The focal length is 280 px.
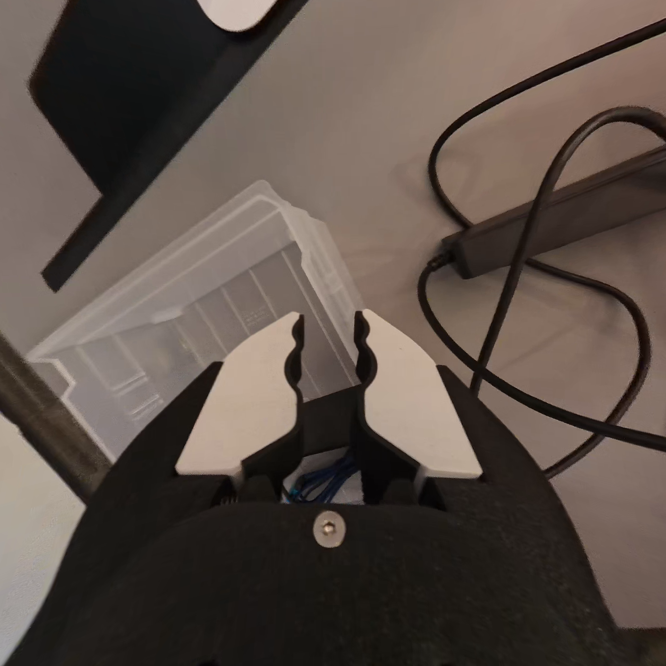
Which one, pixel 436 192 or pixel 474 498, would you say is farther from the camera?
pixel 436 192

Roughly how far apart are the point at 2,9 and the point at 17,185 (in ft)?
0.42

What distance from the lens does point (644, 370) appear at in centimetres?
15.4

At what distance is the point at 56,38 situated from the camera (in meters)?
0.21

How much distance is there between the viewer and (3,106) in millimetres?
241

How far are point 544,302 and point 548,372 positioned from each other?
54 mm

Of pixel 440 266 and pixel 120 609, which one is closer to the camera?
pixel 120 609

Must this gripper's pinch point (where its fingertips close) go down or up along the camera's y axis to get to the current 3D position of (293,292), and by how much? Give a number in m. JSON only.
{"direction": "up", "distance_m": 0.025}

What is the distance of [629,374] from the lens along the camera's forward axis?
191 millimetres

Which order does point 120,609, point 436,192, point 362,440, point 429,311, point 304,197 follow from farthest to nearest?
point 304,197 > point 436,192 > point 429,311 > point 362,440 > point 120,609

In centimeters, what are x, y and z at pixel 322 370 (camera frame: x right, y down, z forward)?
(-0.9, 3.4, 25.2)

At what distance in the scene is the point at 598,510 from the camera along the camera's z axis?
0.765 ft

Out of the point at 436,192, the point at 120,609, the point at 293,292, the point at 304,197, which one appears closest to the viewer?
the point at 120,609

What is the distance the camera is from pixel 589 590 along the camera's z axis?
0.05 meters

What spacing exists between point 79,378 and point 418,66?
314 mm

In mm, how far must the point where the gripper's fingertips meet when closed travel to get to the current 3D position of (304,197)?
112

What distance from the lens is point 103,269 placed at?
0.28 meters

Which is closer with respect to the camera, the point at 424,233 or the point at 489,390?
the point at 424,233

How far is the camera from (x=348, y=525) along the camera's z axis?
5.0cm

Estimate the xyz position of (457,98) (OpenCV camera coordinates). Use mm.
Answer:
(73, -137, 164)

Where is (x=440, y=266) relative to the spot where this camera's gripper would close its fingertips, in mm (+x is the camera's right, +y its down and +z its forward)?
(65, -31, 21)

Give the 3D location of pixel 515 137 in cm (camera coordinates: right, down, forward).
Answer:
(10.7, -11.4, 16.3)

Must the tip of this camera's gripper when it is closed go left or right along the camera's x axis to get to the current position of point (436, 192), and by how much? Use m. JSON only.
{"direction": "right", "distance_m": 0.067}

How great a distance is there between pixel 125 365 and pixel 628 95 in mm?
381

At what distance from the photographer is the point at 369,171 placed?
0.619ft

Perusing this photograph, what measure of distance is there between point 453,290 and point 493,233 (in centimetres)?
6.5

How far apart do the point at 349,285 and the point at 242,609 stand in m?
0.20
